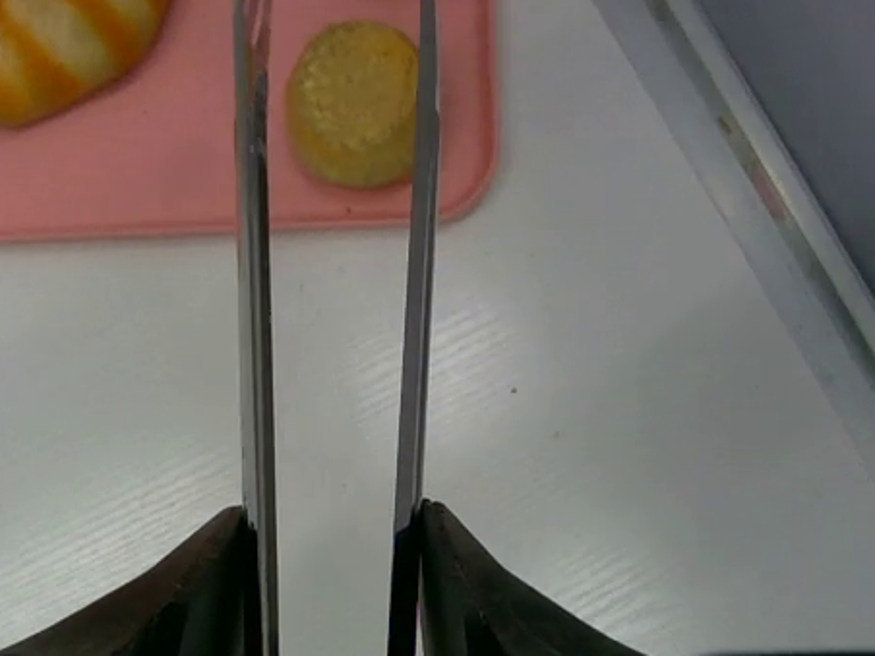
The small round cake seen at column 355, row 78 is roughly 51mm across.
The estimated distance from the tray seen at column 126, row 165 to the small round cake seen at column 355, row 78 is 115mm.
